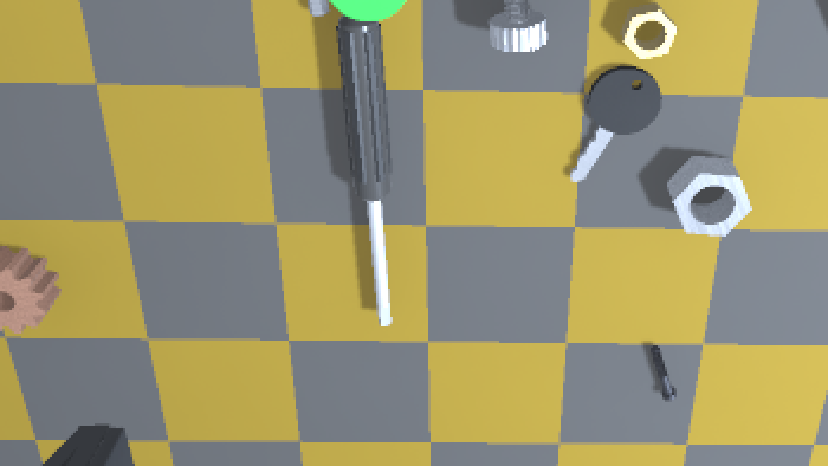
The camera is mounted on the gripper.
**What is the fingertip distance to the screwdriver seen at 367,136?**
Around 21.7 cm to the screwdriver seen at 367,136.

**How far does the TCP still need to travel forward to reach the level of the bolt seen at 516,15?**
Looks like 20.2 cm.

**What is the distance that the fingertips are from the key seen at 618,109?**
About 22.3 cm straight-line.

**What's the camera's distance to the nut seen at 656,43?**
It's roughly 30.0 cm from the lens.

